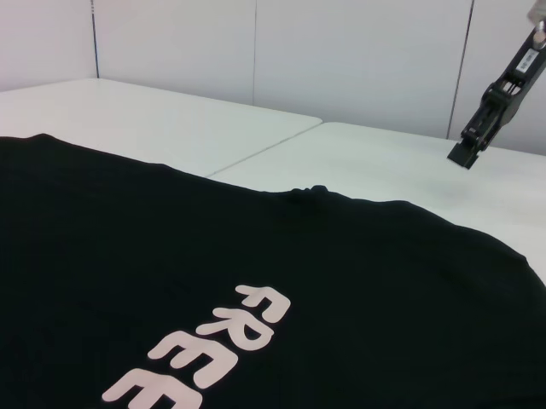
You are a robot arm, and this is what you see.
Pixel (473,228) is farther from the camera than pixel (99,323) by 17.2 cm.
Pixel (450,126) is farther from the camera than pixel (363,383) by 54.2 cm.
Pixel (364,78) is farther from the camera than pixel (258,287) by 48.4 cm.
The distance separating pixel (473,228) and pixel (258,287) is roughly 25.2 cm.
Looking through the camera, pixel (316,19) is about 88.5 cm away.
